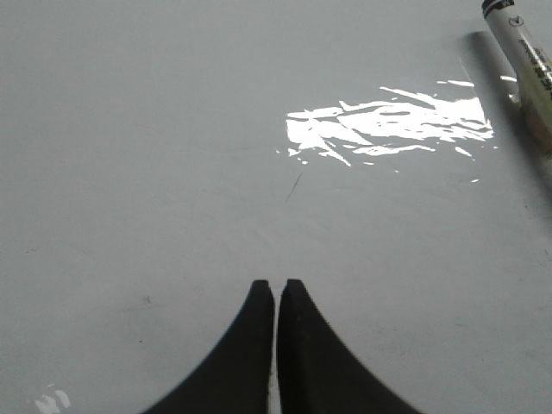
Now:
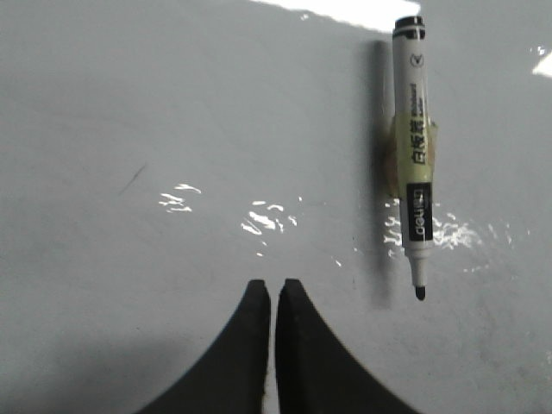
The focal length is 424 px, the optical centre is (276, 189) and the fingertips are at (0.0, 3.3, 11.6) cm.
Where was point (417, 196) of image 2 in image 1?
out of view
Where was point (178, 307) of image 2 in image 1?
[360, 297]
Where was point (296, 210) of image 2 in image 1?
[449, 188]
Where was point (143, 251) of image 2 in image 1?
[316, 247]
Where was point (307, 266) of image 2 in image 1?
[485, 243]
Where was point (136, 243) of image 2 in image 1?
[309, 240]
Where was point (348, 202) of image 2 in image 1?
[504, 171]
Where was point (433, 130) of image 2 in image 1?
out of view
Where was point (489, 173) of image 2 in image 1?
out of view
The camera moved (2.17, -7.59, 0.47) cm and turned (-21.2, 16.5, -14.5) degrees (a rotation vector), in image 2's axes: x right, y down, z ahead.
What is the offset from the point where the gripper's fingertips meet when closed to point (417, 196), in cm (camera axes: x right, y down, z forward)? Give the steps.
Same point in image 1: out of view, so can't triangulate
Depth by eye ≈ 20.0 cm
Right of the camera = (x - centre x) × depth / focal length = (417 - 276) × 20.0 / 424 = 6.7 cm
Down from the camera = (y - centre y) × depth / focal length = (196 - 189) × 20.0 / 424 = 0.3 cm
From the fingertips = (right, down, depth) - fingertips = (6.7, 0.3, 20.0) - (0.0, 3.3, 11.6) = (6.7, -3.0, 8.4) cm
Between the fingers? no
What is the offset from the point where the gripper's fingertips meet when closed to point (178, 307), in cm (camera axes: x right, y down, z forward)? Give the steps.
Same point in image 1: (360, 297)
Lens distortion: small
With the camera's turn undone = (360, 297) rotated by (21.2, -16.5, 14.5) degrees = (227, 139)
Shift in y = 139 - 307 = -168 px
Pixels from centre = 139 - 189 = -50 px
Depth = (focal length × move down - pixels from centre × move ahead) / shift = (424 × (-7.59) - (-50) × 0.47) / (-168) = (-3218.16 - (-23.5)) / (-168) = -3194.66 / (-168) = 19.0 cm
Right of the camera = (x - centre x) × depth / focal length = (178 - 276) × 19.0 / 424 = -4.4 cm
Down from the camera = (y - centre y) × depth / focal length = (307 - 189) × 19.0 / 424 = 5.3 cm
From the fingertips = (right, down, depth) - fingertips = (-4.4, 5.3, 19.0) - (0.0, 3.3, 11.6) = (-4.4, 2.0, 7.4) cm
Between the fingers? no
